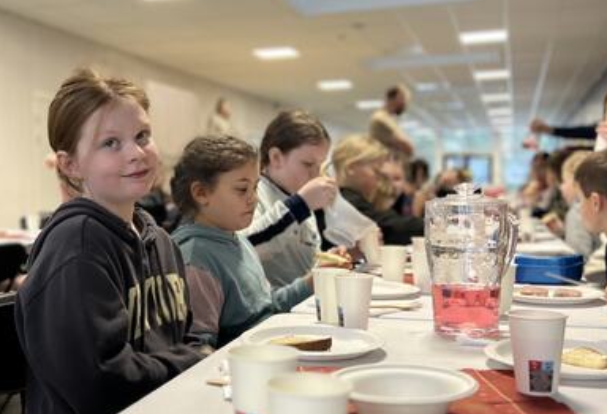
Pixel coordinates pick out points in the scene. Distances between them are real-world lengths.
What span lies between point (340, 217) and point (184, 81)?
26.2 feet

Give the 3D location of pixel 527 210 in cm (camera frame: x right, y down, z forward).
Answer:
(227, 4, 789)

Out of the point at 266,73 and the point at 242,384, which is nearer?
the point at 242,384

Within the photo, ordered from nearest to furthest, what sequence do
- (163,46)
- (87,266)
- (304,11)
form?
(87,266), (304,11), (163,46)

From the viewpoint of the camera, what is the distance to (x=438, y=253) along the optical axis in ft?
5.74

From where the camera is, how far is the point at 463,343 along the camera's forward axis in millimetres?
1382

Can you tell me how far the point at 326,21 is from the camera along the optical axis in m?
7.26

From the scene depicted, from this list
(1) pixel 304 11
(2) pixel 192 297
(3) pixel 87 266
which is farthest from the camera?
(1) pixel 304 11

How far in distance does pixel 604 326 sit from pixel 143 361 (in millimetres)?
925

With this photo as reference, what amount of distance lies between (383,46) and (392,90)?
3.28m

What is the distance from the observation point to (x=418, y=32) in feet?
25.8

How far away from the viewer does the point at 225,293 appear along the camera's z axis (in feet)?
6.05

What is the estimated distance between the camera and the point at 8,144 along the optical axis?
6734 millimetres

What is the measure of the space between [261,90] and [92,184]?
11.2 metres

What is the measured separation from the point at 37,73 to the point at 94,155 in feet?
20.3

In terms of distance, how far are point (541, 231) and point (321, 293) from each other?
3.61 metres

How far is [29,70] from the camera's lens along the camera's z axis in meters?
6.98

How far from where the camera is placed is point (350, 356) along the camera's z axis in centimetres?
120

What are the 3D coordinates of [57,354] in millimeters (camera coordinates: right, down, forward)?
(-401, 242, 1196)

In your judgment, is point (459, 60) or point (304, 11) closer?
point (304, 11)

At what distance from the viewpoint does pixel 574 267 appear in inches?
85.9

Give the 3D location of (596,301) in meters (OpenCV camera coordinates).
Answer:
(0.69, 0.22, 1.84)
